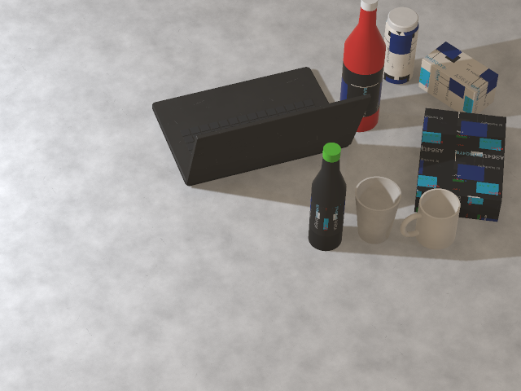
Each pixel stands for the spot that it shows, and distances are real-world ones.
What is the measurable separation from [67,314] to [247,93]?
610mm

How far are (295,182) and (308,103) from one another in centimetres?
19.4

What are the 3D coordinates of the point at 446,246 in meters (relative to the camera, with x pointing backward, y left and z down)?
(-2.895, -0.330, 0.090)

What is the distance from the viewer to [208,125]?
120.90 inches

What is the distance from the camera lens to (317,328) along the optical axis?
2.77 m

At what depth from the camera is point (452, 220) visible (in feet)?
9.33

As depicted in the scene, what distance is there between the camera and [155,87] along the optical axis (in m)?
3.15

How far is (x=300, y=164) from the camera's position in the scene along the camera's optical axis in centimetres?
302.5

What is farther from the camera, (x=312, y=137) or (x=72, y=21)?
(x=72, y=21)

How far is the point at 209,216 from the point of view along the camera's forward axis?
293.5cm

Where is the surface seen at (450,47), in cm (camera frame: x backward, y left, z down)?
(-313.6, -36.5, -28.4)

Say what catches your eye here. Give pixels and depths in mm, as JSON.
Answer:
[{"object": "laptop", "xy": [259, 135], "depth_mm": 2867}, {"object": "jar", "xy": [400, 45], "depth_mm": 3087}]

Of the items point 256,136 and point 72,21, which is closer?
point 256,136

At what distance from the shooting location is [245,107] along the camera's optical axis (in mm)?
3104

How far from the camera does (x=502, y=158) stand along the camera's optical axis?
2965mm

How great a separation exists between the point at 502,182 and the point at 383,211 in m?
0.25

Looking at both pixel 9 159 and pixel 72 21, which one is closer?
pixel 9 159

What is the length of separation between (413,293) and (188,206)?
44.0cm
